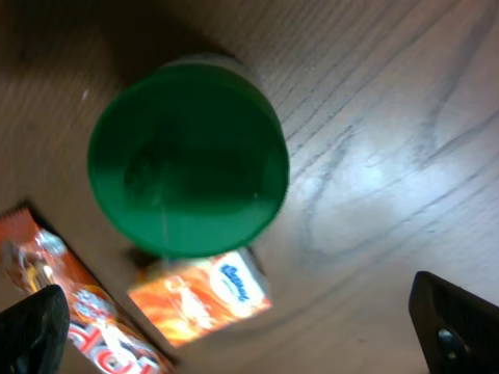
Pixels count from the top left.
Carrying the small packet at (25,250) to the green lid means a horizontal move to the right in the frame.
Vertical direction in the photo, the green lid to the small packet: down.
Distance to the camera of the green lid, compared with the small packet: closer.
